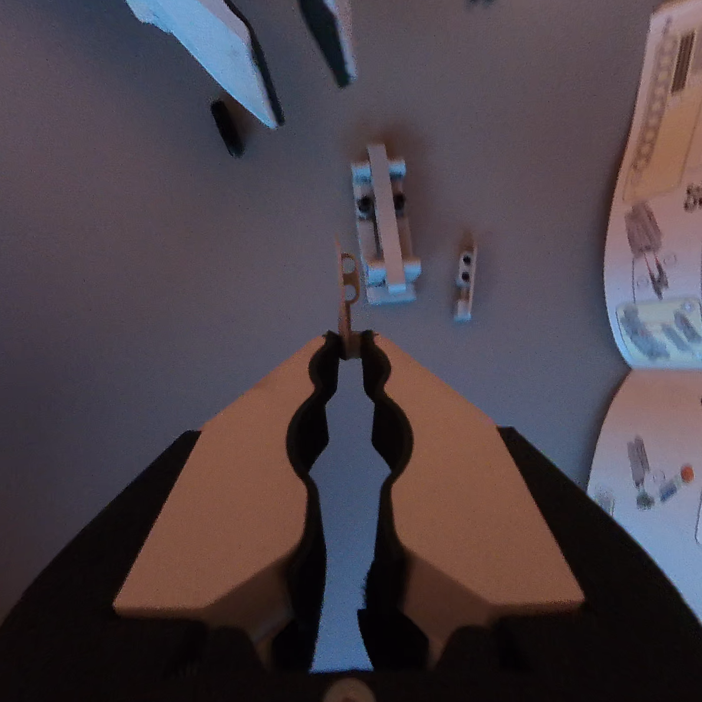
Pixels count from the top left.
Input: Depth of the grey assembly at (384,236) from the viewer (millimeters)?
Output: Maybe 215 mm.
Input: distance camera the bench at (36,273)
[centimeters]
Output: Its depth is about 22.3 cm.
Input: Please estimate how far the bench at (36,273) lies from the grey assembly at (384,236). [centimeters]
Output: It comes to 16.0 cm.
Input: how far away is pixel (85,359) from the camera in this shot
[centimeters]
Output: 22.2 cm or so.
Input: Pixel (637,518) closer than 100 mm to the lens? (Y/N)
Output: N.
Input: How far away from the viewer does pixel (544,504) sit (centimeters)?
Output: 7.7 cm, roughly.
